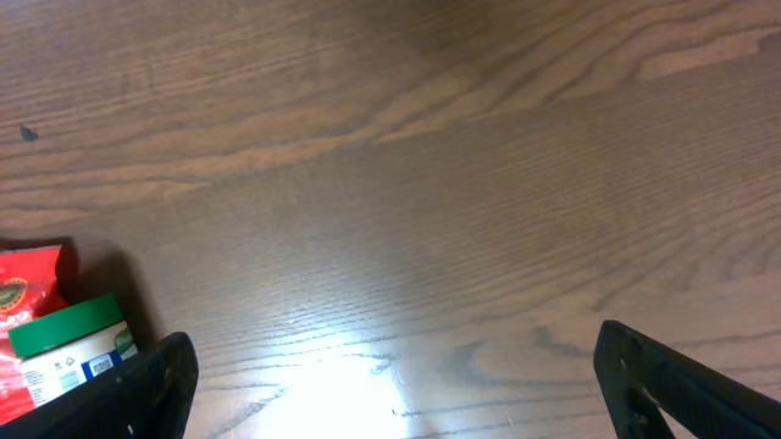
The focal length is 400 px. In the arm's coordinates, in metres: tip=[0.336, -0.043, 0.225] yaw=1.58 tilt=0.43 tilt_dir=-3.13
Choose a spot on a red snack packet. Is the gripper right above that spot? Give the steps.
Red snack packet: pixel (31, 299)
Going straight down, the gripper lands at: (388, 261)
Gap right in the picture ≈ -0.279 m
Gap up in the picture ≈ -0.030 m
Picture right, in the arm's axes = (cos(yaw), sin(yaw)) = (cos(1.58), sin(1.58)) = (-0.009, 1.000)
Picture up, in the arm's axes = (-sin(yaw), cos(yaw)) = (-1.000, -0.009)
Move = gap right · picture right + gap up · picture up = -0.279 · (-0.009, 1.000) + (-0.030) · (-1.000, -0.009) = (0.033, -0.279) m
New position = tip + move = (0.336, -0.043) + (0.033, -0.279) = (0.369, -0.322) m
Distance to move = √(0.033² + (-0.279)²) = 0.281 m
Lined up (within 0.02 m)? 0.281 ≥ 0.02, so no
